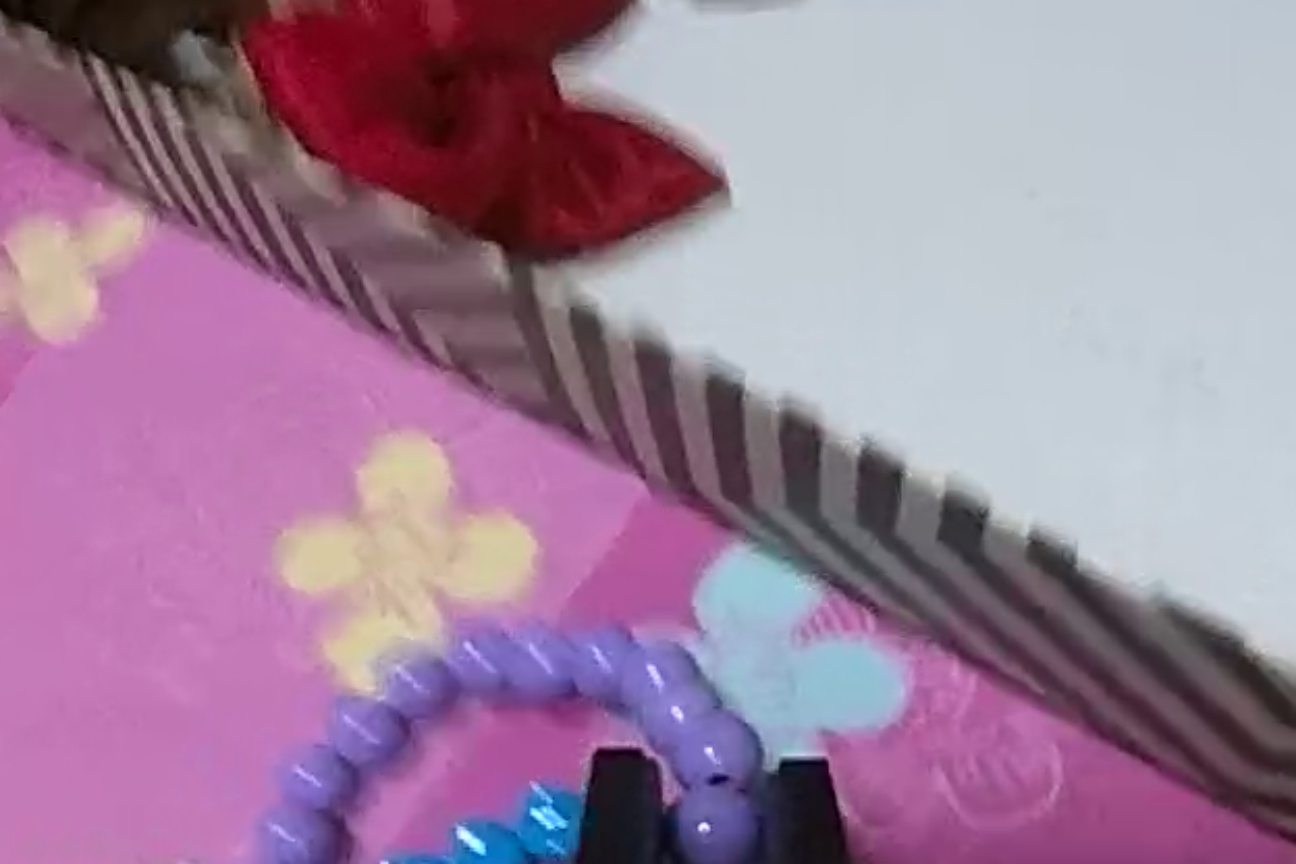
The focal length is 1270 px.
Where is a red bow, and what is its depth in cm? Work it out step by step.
Pixel: (428, 90)
Endpoints: (334, 0), (722, 186)
Size in the image = √((722 - 334)² + (186 - 0)²) = 430 px
Actual size ≈ 7.1 cm
Depth = focal length · actual size / size in the image = 1270 · 7.1 / 430 = 21.0 cm
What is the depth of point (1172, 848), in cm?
14.3
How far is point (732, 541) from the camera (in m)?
0.175
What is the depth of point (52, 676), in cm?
17.1
